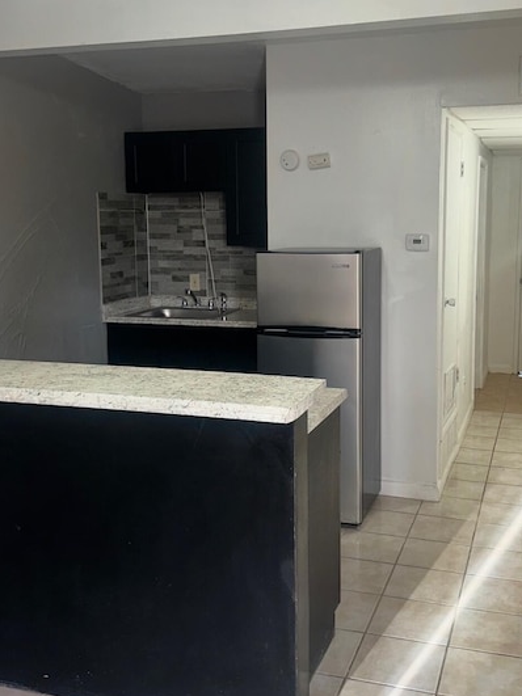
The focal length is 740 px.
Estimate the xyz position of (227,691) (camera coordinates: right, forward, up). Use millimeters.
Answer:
(-93, 2167, -977)

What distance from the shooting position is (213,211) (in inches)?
205

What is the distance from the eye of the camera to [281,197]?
153 inches

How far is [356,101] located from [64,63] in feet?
5.71

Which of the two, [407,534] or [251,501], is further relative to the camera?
[407,534]

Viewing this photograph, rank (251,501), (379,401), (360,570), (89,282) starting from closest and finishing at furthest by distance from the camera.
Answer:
(251,501), (360,570), (379,401), (89,282)

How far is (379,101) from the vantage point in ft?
11.9

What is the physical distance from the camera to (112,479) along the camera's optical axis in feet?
7.13

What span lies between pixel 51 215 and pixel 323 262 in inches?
67.8

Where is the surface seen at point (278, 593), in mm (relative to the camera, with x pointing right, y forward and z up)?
(50, 2057, -669)

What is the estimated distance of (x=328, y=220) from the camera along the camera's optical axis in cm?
381

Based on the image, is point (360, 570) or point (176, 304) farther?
point (176, 304)

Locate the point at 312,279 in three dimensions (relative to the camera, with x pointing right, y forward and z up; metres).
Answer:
(0.25, 3.49, 0.33)

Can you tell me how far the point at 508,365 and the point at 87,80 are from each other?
4.55 m

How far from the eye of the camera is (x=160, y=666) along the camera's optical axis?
2226 mm

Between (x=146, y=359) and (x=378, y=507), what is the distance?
182 cm

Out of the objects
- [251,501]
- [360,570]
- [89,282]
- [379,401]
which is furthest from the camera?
[89,282]

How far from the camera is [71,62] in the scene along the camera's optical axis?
426cm

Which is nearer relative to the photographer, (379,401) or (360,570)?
(360,570)

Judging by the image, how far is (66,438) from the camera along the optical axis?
2.21m

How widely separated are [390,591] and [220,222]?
2999 mm

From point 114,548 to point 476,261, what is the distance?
412 cm

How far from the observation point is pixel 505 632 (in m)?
2.71
